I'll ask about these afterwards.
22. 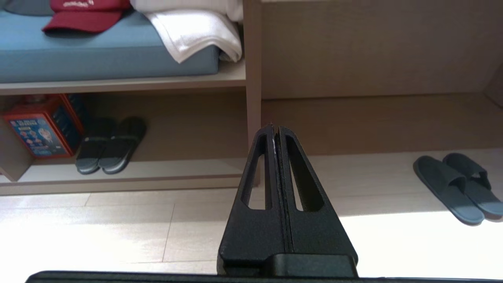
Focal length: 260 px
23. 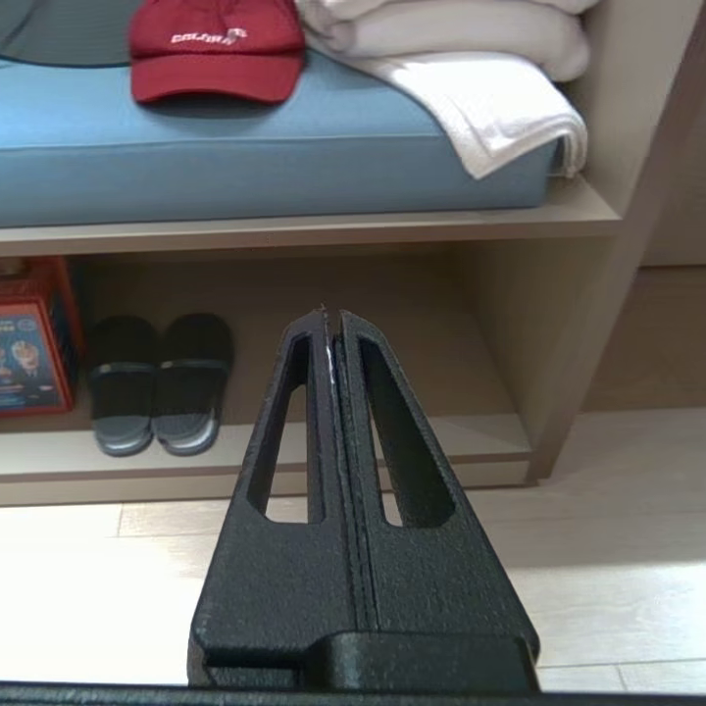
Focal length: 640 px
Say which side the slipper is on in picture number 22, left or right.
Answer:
Right
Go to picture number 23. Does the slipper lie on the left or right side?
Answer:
Left
